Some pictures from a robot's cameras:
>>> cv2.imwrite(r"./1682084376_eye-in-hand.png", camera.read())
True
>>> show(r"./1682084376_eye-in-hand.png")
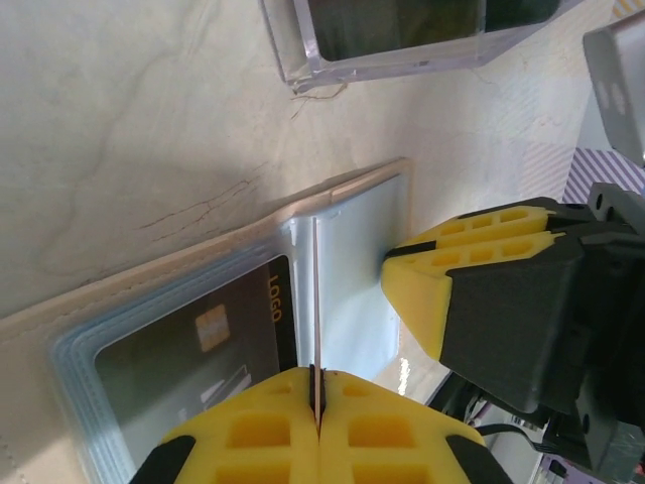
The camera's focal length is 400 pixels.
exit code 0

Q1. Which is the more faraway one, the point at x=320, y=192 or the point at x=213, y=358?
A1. point at x=320, y=192

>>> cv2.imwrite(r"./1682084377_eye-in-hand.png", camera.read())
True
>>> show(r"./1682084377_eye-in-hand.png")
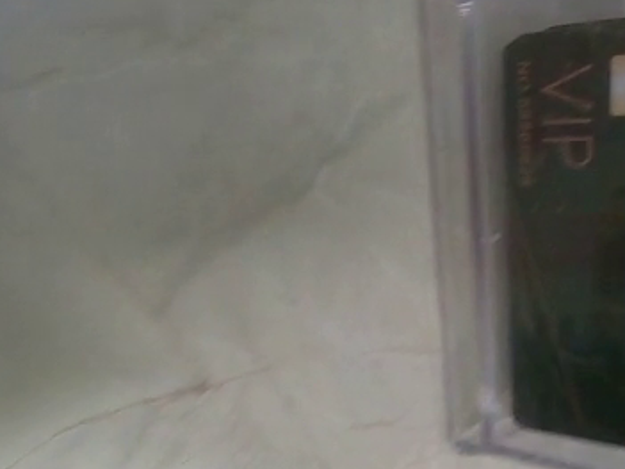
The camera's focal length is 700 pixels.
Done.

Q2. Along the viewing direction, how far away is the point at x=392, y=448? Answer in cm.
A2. 15.3

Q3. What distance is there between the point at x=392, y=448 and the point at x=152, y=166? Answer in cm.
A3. 8.0

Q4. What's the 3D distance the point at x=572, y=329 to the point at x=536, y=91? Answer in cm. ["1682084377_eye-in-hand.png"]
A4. 4.9

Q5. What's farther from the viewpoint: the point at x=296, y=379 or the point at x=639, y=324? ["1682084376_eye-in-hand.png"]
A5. point at x=639, y=324

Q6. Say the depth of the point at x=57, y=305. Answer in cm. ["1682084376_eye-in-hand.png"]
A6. 7.9

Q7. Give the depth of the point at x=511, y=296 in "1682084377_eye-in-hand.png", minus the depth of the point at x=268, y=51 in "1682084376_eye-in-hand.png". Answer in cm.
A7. 5.3

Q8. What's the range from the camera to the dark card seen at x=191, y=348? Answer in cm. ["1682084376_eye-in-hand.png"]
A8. 9.8

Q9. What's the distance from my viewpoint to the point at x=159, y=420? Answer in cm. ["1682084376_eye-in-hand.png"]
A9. 9.6

